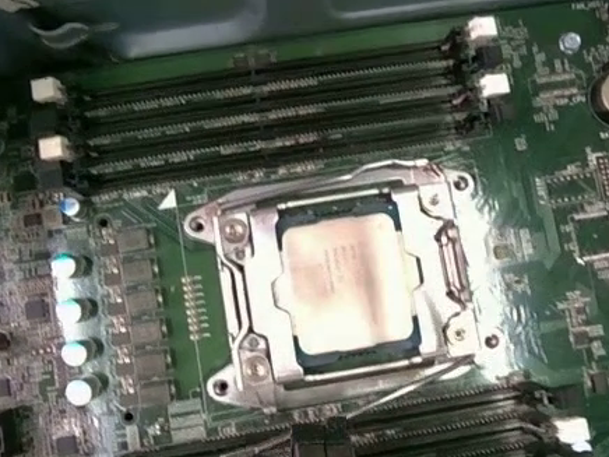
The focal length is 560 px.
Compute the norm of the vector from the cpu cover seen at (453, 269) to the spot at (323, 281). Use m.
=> Estimated: 0.045 meters.
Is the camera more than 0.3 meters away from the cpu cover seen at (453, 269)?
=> no
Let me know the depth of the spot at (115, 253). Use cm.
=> Approximately 18.7 centimeters.
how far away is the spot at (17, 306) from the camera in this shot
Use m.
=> The camera is 0.184 meters from the spot at (17, 306).
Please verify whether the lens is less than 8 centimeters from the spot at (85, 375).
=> no
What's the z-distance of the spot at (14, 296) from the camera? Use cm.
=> About 18.5 centimeters from the camera.
